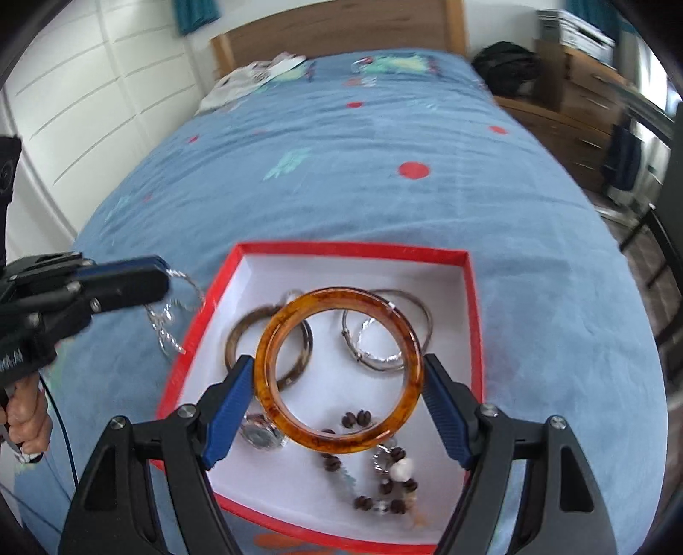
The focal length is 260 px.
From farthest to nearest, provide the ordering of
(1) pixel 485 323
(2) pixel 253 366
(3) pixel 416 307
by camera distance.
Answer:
(3) pixel 416 307 → (1) pixel 485 323 → (2) pixel 253 366

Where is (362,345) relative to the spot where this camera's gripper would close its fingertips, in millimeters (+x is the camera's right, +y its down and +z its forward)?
(17, 7, 63)

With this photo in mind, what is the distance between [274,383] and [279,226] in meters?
0.211

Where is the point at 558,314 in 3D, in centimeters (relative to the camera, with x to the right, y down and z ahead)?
(18.3, 2.3, 16.0)

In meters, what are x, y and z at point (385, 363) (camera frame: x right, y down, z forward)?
(0.034, 0.054, 0.181)

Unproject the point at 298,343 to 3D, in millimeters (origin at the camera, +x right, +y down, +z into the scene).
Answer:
(-31, 44, 202)

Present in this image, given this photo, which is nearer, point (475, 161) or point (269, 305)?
point (269, 305)

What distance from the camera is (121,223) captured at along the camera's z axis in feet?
1.374

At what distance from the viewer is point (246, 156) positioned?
17.41 inches

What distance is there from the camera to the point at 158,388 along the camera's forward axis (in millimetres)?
186

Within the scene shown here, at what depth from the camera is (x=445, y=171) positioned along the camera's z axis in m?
0.310

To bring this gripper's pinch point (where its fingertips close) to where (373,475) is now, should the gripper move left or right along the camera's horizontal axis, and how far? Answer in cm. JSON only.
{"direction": "right", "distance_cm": 2.2}

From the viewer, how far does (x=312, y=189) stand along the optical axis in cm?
32.5

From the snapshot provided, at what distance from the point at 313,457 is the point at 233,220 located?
0.926 feet

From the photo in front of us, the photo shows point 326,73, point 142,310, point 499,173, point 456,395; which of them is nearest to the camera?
point 456,395

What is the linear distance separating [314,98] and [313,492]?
35.38 inches

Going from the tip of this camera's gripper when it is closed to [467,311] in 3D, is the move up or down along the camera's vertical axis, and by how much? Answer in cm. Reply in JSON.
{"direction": "up", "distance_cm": 2.0}

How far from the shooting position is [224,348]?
0.676ft

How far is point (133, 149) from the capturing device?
3.261ft

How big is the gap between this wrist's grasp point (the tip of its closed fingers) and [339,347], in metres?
0.066

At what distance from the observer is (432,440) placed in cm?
14.1

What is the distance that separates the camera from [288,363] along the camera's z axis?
0.193 m

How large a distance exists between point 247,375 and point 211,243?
23.8cm

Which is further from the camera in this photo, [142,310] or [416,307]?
[142,310]

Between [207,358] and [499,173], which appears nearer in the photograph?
[207,358]

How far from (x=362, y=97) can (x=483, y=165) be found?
46.4 cm

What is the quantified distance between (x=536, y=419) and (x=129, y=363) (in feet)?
1.212
